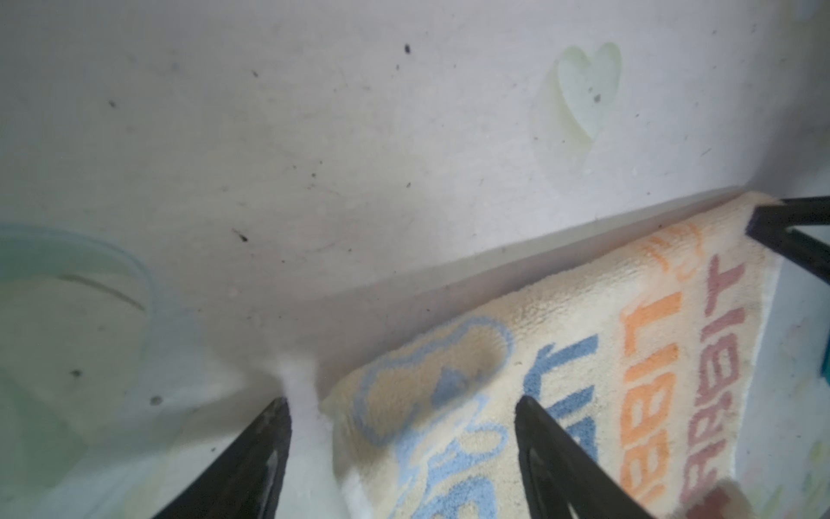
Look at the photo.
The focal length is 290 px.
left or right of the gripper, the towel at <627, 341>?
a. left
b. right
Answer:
b
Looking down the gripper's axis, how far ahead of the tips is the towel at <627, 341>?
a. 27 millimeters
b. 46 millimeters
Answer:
b
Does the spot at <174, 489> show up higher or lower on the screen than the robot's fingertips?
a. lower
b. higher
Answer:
a
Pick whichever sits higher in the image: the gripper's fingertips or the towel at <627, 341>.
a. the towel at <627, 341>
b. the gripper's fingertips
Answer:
a
